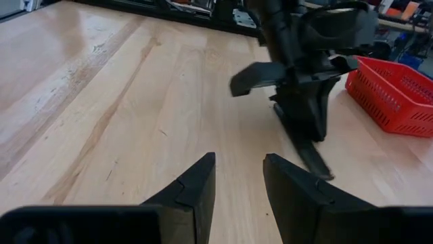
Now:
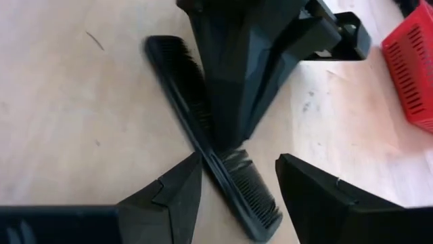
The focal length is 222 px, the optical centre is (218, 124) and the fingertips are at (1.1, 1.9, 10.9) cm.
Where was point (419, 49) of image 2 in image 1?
[369, 85]
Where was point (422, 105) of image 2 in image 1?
[387, 117]
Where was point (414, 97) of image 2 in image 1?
[380, 114]
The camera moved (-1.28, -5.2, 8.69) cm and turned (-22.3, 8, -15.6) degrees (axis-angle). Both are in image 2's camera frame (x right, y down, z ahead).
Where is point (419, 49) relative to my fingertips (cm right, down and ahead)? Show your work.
Match in image 1: (369, 85)
Lens distortion: small
Without the rotation = (369, 85) rotated by (22.3, -8, 15.6) degrees = (358, 36)
Shift in x = 358 - 419 = -61 px
Pixels from centre = 358 - 218 = 140 px
Depth = (focal length · move right - pixels from centre · move ahead) / shift = (222 · (-1.28) - 140 · 8.69) / (-61) = (-284.16 - 1216.6) / (-61) = -1500.76 / (-61) = 24.6 cm
Right of the camera ≈ 22.5 cm
Down from the camera ≈ -8.4 cm
From the fingertips = (right, down, depth) - fingertips = (22.5, -8.4, 24.6) - (1.1, 1.9, 10.9) = (21.4, -10.3, 13.7) cm
Between the fingers? no
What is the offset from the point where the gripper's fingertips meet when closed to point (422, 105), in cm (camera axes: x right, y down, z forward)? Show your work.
Match in image 1: (387, 117)
Lens distortion: small
Without the rotation = (387, 117) rotated by (22.3, -8, 15.6) degrees = (357, 73)
Shift in x = 357 - 422 = -65 px
Pixels from centre = 357 - 218 = 139 px
Depth = (focal length · move right - pixels from centre · move ahead) / shift = (222 · (-1.28) - 139 · 8.69) / (-65) = (-284.16 - 1207.91) / (-65) = -1492.07 / (-65) = 23.0 cm
Right of the camera ≈ 21.3 cm
Down from the camera ≈ -2.0 cm
From the fingertips = (right, down, depth) - fingertips = (21.3, -2.0, 23.0) - (1.1, 1.9, 10.9) = (20.2, -3.9, 12.1) cm
Between the fingers? no
